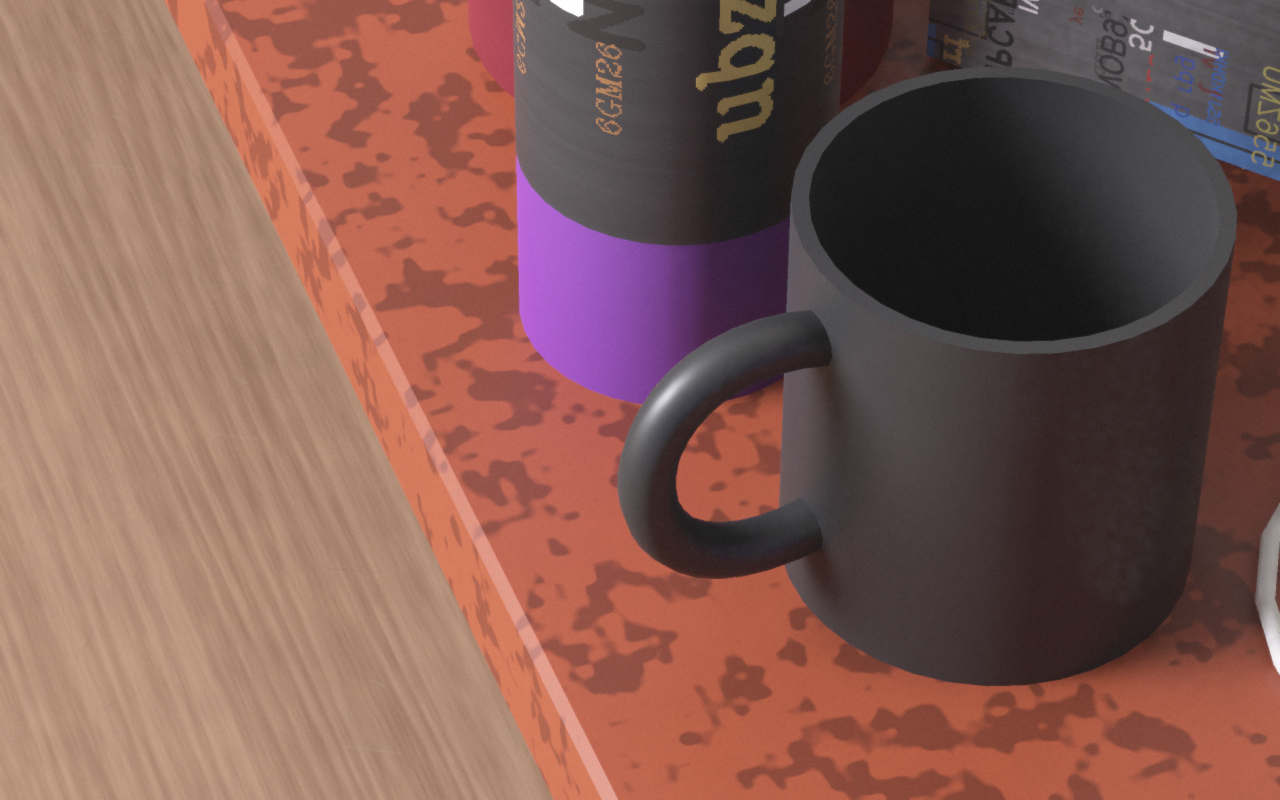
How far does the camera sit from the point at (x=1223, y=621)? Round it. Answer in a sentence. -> It's about 29 inches away.
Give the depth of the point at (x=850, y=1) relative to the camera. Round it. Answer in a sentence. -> I'd say 32 inches.
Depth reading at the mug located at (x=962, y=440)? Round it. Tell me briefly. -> 27 inches, roughly.
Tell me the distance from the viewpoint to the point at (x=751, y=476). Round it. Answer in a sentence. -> The point at (x=751, y=476) sits about 30 inches away.
